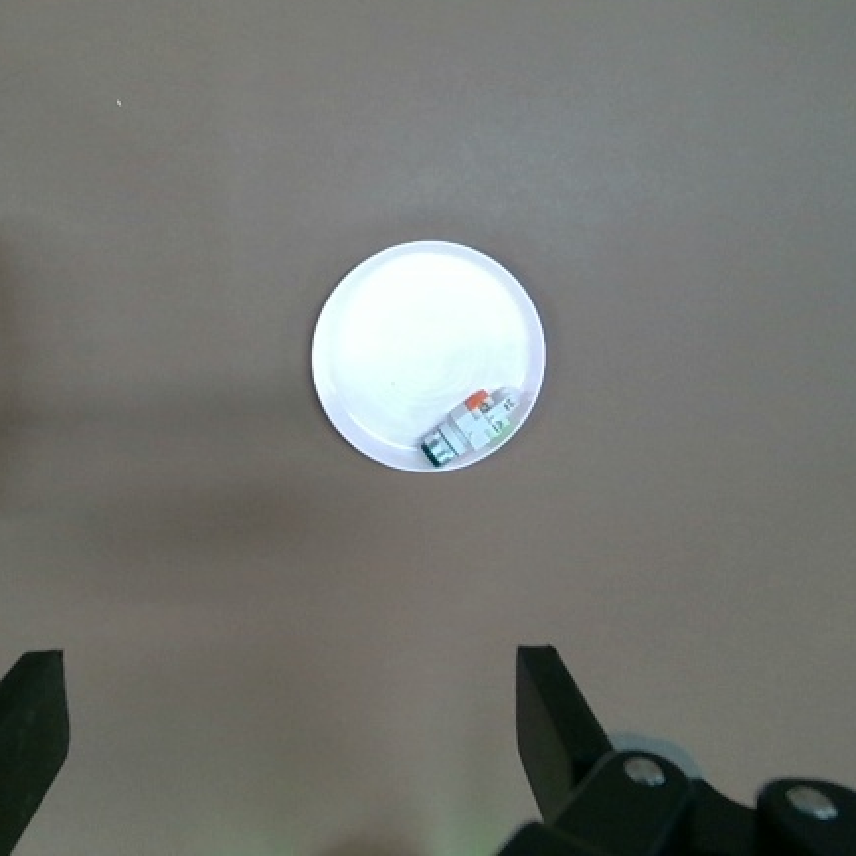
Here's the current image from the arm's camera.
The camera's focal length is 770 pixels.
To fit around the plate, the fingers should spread seven inches.
